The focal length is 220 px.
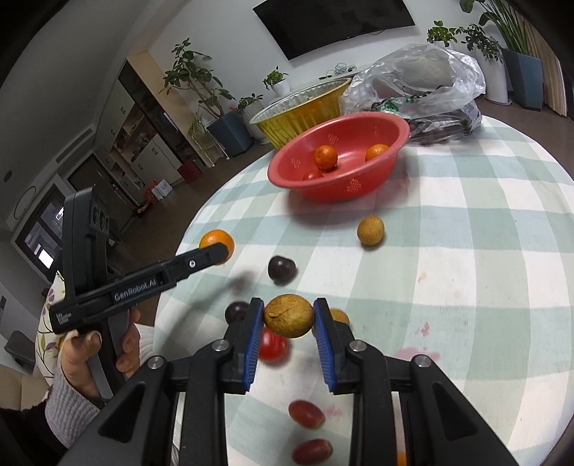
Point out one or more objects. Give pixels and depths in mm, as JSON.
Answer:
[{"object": "brownish-yellow fruit", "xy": [289, 315], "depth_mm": 108}]

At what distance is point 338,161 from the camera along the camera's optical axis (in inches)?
12.82

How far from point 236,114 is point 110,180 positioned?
404.1cm

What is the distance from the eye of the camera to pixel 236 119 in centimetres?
221.6

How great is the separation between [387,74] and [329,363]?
444 mm

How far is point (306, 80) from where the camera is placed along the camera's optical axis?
1816 mm

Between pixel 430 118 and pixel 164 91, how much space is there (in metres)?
3.284

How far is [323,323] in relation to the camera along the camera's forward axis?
96 millimetres

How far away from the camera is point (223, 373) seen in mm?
69

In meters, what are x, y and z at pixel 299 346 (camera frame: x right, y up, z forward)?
(0.010, -0.080, 0.170)

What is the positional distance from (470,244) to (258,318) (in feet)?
0.599

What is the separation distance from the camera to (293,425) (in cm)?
12.5

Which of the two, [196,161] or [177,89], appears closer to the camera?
[177,89]

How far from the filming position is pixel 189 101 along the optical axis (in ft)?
7.628

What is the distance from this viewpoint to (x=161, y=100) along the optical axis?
211.8 cm

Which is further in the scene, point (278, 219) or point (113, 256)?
point (113, 256)

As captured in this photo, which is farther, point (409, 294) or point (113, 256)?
point (113, 256)

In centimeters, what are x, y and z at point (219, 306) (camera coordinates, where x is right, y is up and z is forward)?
(-8.2, -6.8, 24.6)
